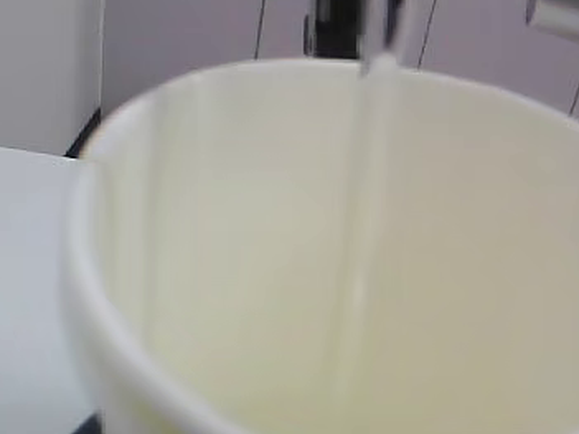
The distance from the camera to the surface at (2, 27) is 1.311 meters.
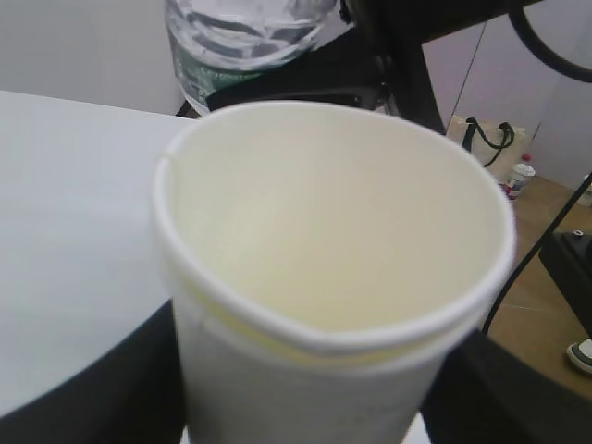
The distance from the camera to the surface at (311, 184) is 0.109 meters.
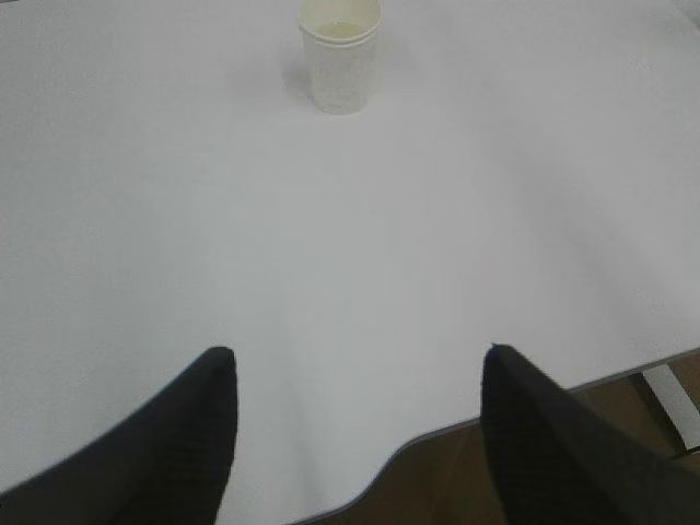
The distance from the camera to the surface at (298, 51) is 0.549 meters.
